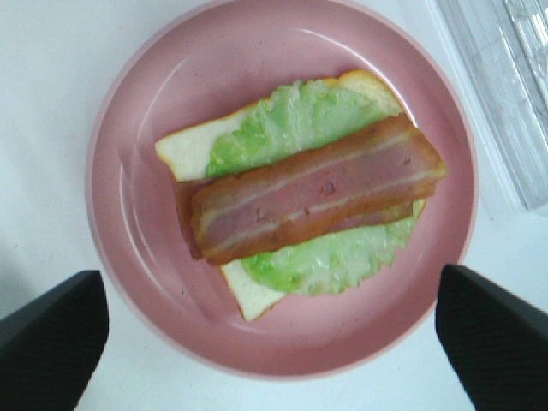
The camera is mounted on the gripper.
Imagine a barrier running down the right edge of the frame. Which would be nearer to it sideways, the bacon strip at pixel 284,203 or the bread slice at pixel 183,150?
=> The bacon strip
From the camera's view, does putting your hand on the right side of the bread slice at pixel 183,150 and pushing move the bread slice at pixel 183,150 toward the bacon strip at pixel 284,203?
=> No
